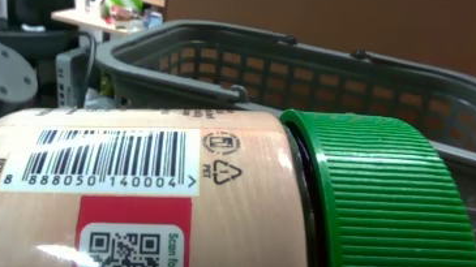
(1) What is the longest measurement of the barcode located at (108, 160) (mm)?
Solution: 31 mm
(2) Depth reading at the barcode located at (108, 160) (mm)?
Solution: 71 mm
